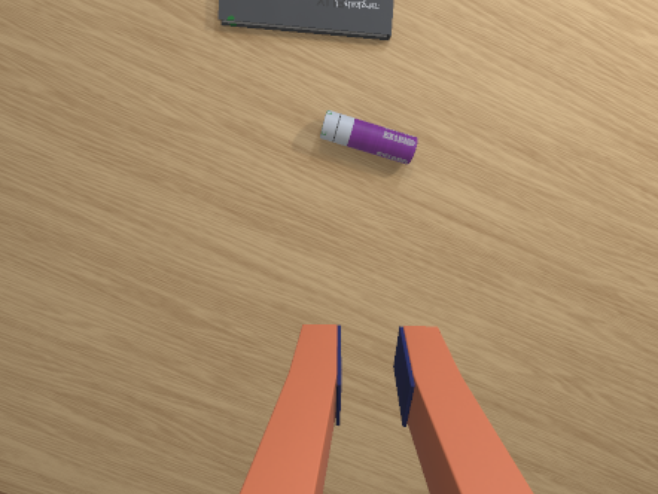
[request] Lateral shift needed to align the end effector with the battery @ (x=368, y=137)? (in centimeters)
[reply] Right by 1.4 centimeters.
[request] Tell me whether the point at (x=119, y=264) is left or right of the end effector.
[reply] Left.
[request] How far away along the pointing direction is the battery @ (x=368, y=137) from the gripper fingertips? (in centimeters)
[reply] 20.0 centimeters.
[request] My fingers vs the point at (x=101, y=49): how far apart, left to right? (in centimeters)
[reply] Left by 18.2 centimeters.
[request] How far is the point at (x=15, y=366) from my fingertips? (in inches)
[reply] 12.7 inches.
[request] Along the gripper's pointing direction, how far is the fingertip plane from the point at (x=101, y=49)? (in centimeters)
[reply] 23.8 centimeters.
